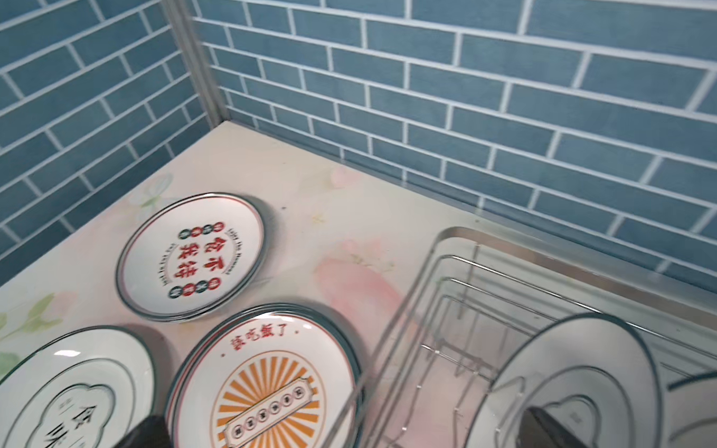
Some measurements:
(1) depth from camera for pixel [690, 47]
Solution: about 12.3 in
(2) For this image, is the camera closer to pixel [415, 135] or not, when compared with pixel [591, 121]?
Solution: no
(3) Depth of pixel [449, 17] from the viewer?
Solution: about 15.7 in
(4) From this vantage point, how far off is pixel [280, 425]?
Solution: about 13.2 in
